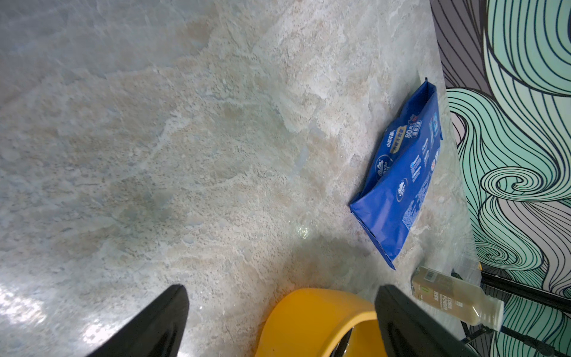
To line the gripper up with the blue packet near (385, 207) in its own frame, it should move 0.120 meters right and 0.041 meters down.
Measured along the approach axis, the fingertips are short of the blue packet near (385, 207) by 0.132 meters.
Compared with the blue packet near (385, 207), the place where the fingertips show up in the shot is lower.
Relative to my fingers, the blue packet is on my right.
